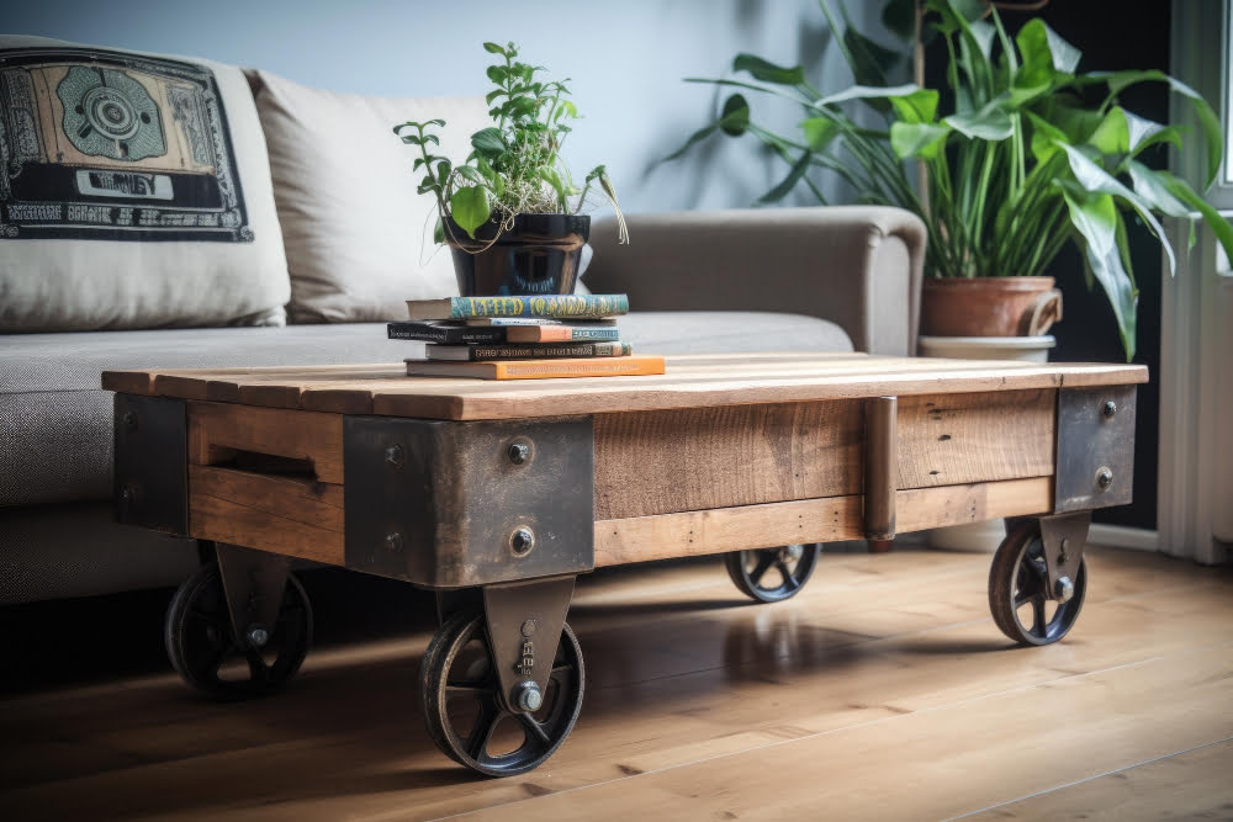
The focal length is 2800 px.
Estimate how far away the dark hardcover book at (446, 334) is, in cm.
285.1
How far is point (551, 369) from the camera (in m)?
2.845
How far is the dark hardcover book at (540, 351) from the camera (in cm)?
285.0
